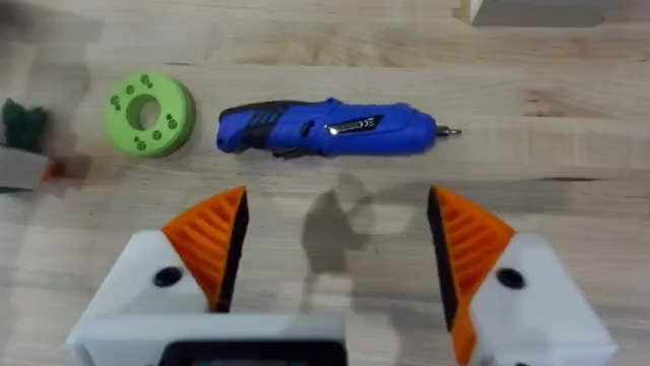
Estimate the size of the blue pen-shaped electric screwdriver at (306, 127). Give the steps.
Actual size ~ 19.8 cm
Edges: (218, 130), (435, 125)
Size in the image = sqrt((435 - 218)**2 + (130 - 125)**2) = 217 px
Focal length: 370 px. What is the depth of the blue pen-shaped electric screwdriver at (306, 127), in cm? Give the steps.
Depth = focal length * actual size / size in the image = 370 * 19.8 / 217 = 33.8 cm
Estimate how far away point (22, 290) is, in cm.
39.3
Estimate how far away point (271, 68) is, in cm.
38.6
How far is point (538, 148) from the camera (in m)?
0.349
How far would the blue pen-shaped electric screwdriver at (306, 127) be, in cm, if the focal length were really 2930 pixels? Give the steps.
Depth = focal length * actual size / size in the image = 2930 * 19.8 / 217 = 267.3 cm
